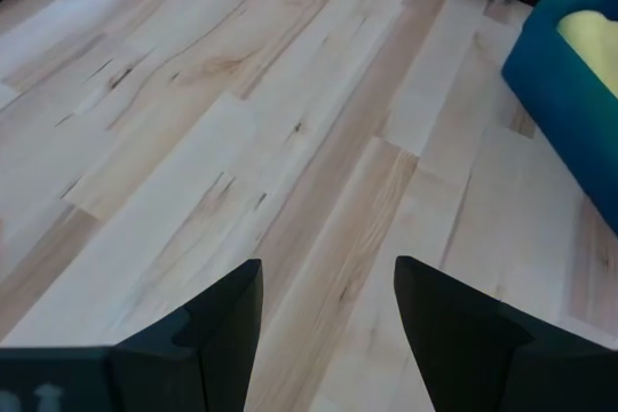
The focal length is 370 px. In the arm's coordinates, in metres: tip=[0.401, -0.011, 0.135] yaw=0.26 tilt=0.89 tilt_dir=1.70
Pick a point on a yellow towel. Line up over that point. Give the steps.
Yellow towel: at (613, 45)
Where the gripper would land: (275, 354)
Gap right in the image ~ 0.293 m
Gap up in the image ~ 0.257 m
Image right, in the arm's axes = (cos(yaw), sin(yaw)) = (cos(0.26), sin(0.26)) = (0.966, 0.257)
Image up, in the arm's axes = (-sin(yaw), cos(yaw)) = (-0.257, 0.966)
Move = gap right * image right + gap up * image up = 0.293 * (0.966, 0.257) + 0.257 * (-0.257, 0.966) = (0.217, 0.324) m
Target = tip + move = (0.401, -0.011) + (0.217, 0.324) = (0.618, 0.313) m
Length of the move = sqrt(0.217**2 + 0.324**2) = 0.390 m
Lined up already (within 0.02 m)? 0.390 >= 0.02, so no
